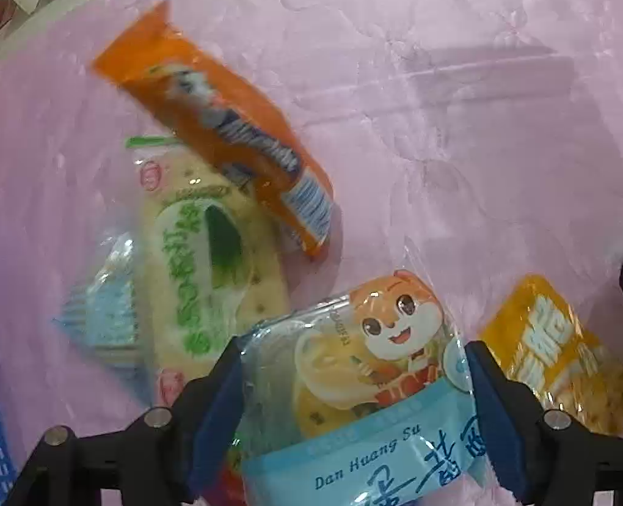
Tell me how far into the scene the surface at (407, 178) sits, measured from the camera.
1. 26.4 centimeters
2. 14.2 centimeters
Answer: 2
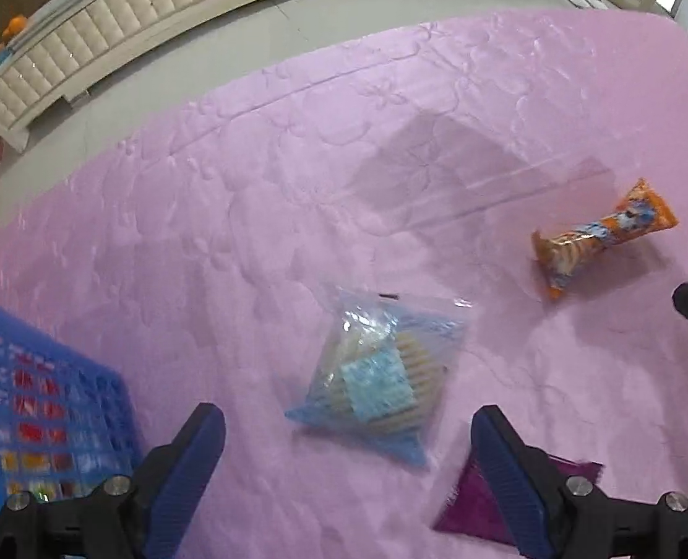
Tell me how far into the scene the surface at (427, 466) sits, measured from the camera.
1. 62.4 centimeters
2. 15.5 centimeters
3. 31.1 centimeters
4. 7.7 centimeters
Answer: 2
